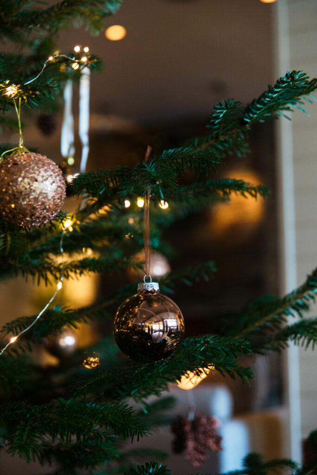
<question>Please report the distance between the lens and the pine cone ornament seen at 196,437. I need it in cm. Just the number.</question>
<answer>75.7</answer>
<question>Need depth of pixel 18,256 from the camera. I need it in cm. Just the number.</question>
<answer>62.4</answer>
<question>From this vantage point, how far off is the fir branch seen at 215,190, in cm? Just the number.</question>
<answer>67.5</answer>
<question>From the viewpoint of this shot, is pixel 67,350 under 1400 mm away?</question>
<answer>Yep</answer>
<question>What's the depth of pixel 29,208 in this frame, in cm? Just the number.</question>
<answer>55.3</answer>
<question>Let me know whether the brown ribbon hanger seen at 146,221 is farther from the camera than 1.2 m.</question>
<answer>Nope</answer>
